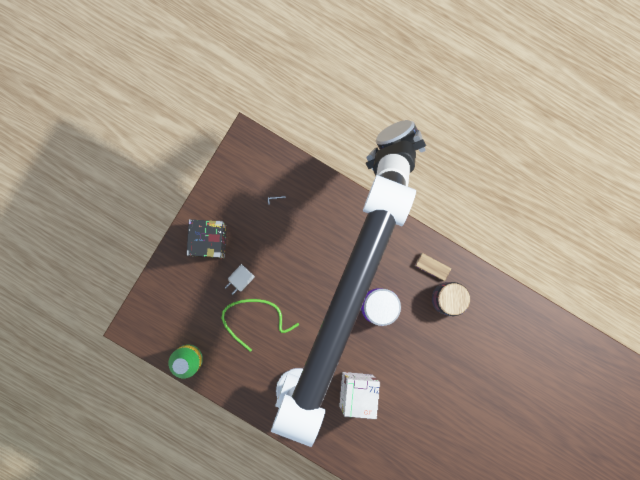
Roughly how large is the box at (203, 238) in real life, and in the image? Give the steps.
Physical size ≈ 7.1 cm
Edge pixels: (188, 237), (225, 240)
Size in the image = √((225 - 188)² + (240 - 237)²) = 37 px
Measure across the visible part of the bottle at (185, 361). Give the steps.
Physical size ≈ 5.7 cm
Edge pixels: (175, 351), (195, 371)
Size in the image = √((195 - 175)² + (371 - 351)²) = 28 px
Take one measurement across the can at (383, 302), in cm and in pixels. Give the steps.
Physical size ≈ 7.0 cm
Edge pixels: (375, 323), (388, 290)
Size in the image = √((388 - 375)² + (323 - 290)²) = 35 px
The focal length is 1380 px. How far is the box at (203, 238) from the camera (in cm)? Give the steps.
Depth = focal length · physical size / size in the image = 1380 · 7.1 / 37 = 264.8 cm
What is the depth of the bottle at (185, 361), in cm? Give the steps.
Depth = focal length · physical size / size in the image = 1380 · 5.7 / 28 = 280.9 cm
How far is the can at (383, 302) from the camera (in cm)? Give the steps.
Depth = focal length · physical size / size in the image = 1380 · 7.0 / 35 = 276.0 cm
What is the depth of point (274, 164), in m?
2.88
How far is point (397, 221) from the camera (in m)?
2.48
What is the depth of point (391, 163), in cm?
256.6
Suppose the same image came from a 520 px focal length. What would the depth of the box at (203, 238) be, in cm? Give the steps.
Depth = focal length · physical size / size in the image = 520 · 7.1 / 37 = 99.8 cm
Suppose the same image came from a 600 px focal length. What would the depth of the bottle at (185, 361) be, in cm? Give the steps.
Depth = focal length · physical size / size in the image = 600 · 5.7 / 28 = 122.1 cm
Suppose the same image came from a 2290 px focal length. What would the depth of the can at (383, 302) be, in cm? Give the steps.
Depth = focal length · physical size / size in the image = 2290 · 7.0 / 35 = 458.0 cm
